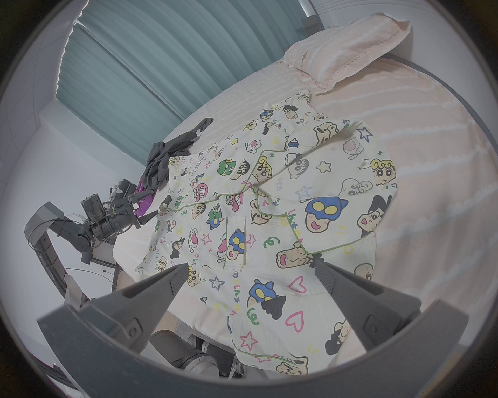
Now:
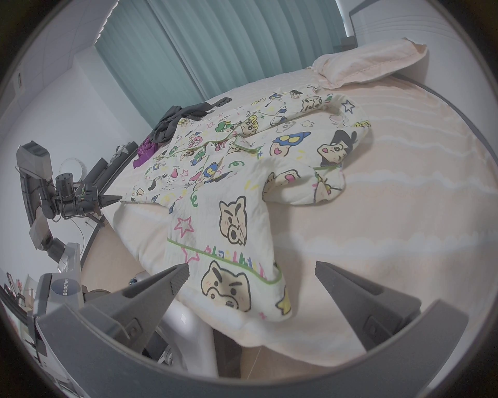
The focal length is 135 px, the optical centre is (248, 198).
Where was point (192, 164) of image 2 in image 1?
[211, 226]
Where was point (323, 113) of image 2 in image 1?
[335, 143]
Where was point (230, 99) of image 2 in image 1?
[212, 120]
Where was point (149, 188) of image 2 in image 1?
[171, 256]
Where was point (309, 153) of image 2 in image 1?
[350, 227]
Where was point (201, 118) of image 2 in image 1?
[189, 149]
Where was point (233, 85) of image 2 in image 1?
[205, 97]
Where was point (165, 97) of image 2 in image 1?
[142, 126]
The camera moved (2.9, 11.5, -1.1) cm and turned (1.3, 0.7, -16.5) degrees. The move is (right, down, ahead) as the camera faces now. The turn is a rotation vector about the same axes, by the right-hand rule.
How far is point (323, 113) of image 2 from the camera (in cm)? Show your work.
Same point in image 1: (335, 143)
Lens distortion: too large to triangulate
Depth by eye ≈ 19.8 cm
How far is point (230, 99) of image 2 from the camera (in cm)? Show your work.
Same point in image 1: (212, 120)
Lens distortion: too large to triangulate
Depth by eye ≈ 62.8 cm
